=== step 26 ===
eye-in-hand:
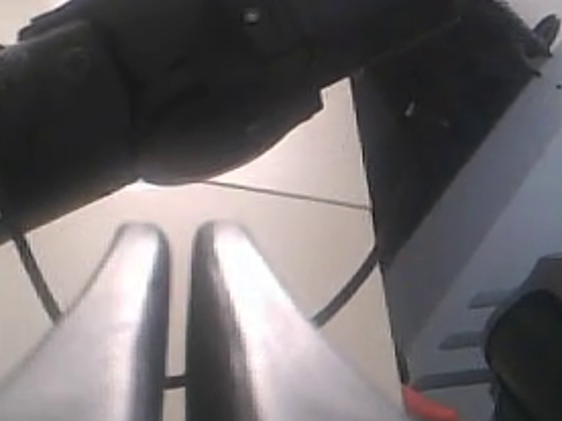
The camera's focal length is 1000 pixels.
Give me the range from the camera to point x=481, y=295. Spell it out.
One hundred thirty-one centimetres.
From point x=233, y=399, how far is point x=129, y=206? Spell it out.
Sixty-nine centimetres.
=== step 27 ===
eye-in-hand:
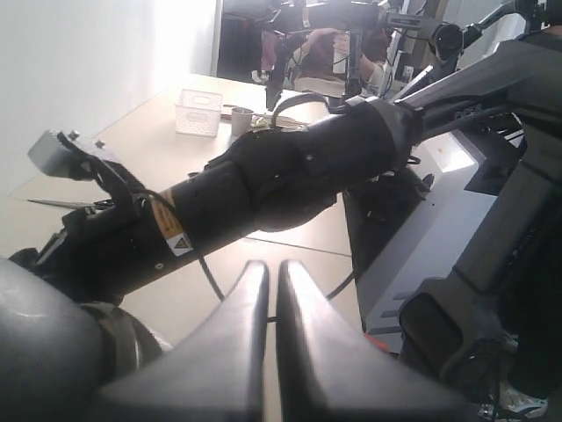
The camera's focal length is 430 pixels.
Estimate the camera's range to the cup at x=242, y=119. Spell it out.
One hundred twenty-seven centimetres.
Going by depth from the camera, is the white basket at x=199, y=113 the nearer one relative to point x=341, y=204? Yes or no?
No.
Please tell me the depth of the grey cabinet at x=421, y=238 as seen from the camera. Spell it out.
One hundred seventeen centimetres.
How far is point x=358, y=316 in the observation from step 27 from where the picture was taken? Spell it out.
Sixty-seven centimetres.
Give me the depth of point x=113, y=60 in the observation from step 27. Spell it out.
One hundred twelve centimetres.
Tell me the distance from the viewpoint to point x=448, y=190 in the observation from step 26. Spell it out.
One hundred thirty-one centimetres.
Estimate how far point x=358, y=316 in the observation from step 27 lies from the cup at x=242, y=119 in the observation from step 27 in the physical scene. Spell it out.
Seventy-six centimetres.
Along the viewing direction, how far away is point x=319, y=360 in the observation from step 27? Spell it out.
Seven centimetres.
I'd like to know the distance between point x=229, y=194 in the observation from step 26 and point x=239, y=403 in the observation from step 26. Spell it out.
Seventy-two centimetres.
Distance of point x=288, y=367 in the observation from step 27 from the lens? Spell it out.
Nine centimetres.
